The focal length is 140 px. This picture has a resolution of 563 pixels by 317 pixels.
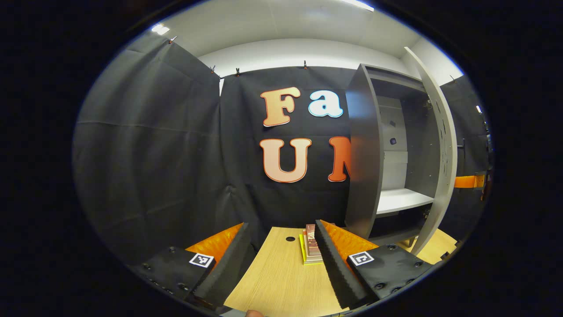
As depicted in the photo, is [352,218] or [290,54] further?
[290,54]

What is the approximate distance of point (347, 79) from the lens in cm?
79.7

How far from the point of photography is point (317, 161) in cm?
86.7

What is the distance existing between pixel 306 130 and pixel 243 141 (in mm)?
455

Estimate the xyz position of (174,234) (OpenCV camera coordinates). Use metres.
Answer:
(-0.489, 0.387, 0.419)

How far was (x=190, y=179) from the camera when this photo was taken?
2.017 feet

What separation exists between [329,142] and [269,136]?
400 millimetres

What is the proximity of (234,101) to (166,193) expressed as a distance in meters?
0.87

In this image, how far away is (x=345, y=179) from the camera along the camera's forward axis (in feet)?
2.71

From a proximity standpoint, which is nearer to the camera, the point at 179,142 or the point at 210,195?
the point at 179,142

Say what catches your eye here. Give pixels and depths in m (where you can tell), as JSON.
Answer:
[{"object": "desk", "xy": [277, 281]}, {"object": "cabinet", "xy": [365, 154], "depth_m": 0.499}]

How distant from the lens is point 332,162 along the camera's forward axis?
0.84m

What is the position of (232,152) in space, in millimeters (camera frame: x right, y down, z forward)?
(-346, -60, 960)

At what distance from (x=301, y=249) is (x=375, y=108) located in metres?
0.83

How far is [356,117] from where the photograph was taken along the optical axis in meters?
0.55

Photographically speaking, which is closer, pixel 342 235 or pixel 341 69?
pixel 342 235

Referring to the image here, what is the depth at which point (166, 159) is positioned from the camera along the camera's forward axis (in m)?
0.47

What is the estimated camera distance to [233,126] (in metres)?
0.98
